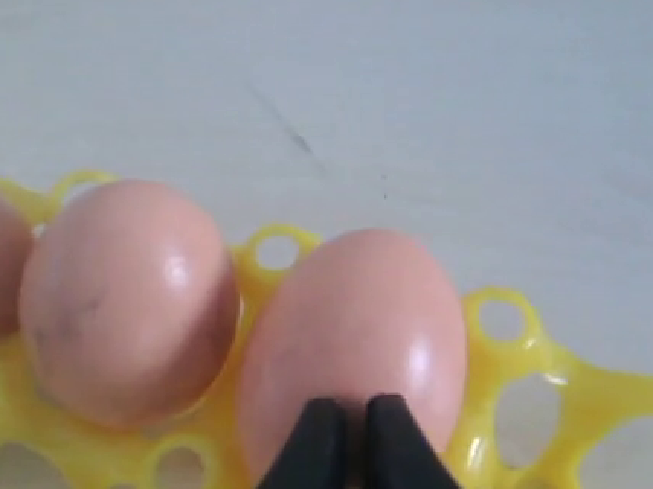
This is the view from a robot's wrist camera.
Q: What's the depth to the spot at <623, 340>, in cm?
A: 19.4
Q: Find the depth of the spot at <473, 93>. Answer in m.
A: 0.231
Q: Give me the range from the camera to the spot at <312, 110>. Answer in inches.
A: 9.2
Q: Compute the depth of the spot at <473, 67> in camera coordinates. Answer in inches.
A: 9.3
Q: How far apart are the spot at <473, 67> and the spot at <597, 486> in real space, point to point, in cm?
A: 12.8
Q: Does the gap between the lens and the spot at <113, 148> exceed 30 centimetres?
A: No.
